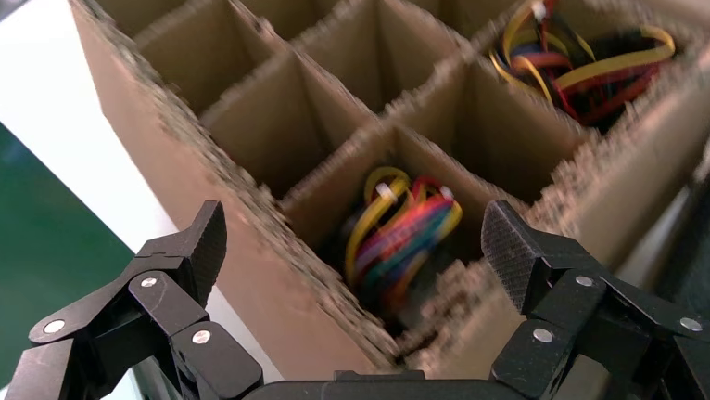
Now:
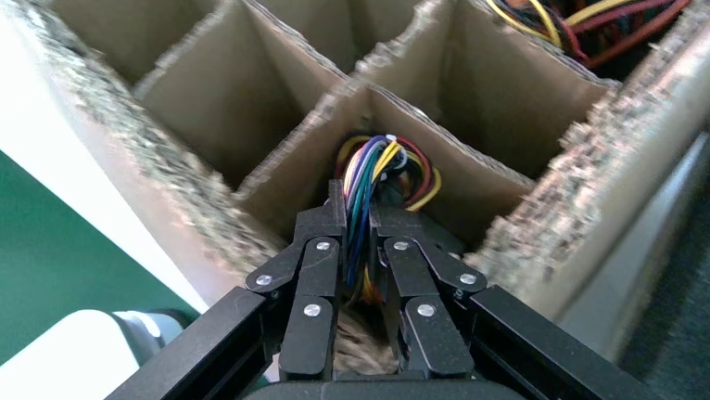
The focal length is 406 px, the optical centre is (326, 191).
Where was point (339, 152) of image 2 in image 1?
[367, 178]
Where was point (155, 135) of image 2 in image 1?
[218, 152]
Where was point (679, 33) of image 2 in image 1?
[646, 97]
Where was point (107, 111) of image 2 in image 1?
[181, 131]
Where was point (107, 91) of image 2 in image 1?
[181, 115]
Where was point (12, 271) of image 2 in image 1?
[28, 293]
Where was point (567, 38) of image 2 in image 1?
[560, 97]
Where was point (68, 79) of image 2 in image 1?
[151, 104]
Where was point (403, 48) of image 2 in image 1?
[424, 97]
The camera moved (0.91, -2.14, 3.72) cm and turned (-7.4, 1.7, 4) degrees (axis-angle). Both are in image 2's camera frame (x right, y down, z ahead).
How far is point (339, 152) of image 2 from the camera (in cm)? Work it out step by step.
In image 1: (367, 178)
Lens distortion: small
Without the rotation = (367, 178) rotated by (7.4, -1.7, -4) degrees = (352, 123)
Parallax in y = 123 - 152 = -29 px
Pixels from centre = 123 - 191 = -68 px
Depth = (focal length * move down - pixels from centre * move ahead) / parallax = (406 * (-2.14) - (-68) * 3.72) / (-29) = (-868.84 - (-252.96)) / (-29) = -615.88 / (-29) = 21.2 cm
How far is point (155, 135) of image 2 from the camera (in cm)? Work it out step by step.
In image 1: (218, 152)
Lens distortion: small
Without the rotation = (218, 152) rotated by (7.4, -1.7, -4) degrees = (198, 106)
Parallax in x = 198 - 155 = 43 px
Pixels from centre = 198 - 326 = -128 px
Depth = (focal length * move right - pixels from centre * move ahead) / parallax = (406 * 0.91 - (-128) * 3.72) / 43 = (369.46 - (-476.16)) / 43 = 845.62 / 43 = 19.7 cm
